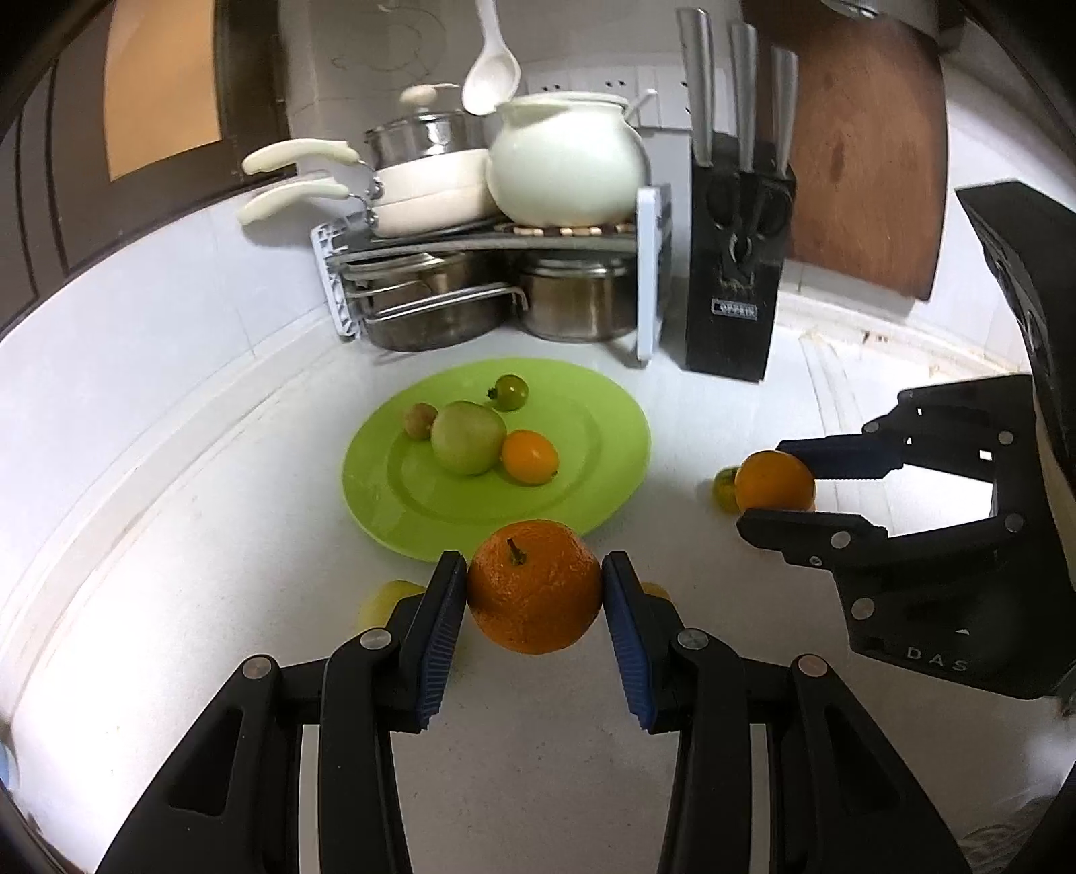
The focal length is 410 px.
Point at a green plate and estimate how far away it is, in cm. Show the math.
Location: (592, 464)
Edge pixels: (341, 489), (647, 422)
Size in the image = sqrt((647 - 341)^2 + (489 - 422)^2) = 313 px
Real size ≈ 21.8 cm
Distance = focal length * real size / size in the image = 410 * 21.8 / 313 = 28.6 cm
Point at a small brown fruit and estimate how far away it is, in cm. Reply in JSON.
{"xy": [417, 421], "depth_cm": 30.6}
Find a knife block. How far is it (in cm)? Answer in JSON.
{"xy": [737, 283], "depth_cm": 30.9}
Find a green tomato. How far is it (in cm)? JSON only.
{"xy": [510, 392], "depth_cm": 32.6}
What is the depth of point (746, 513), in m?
0.143
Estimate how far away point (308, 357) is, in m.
0.469
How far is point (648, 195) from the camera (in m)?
0.265
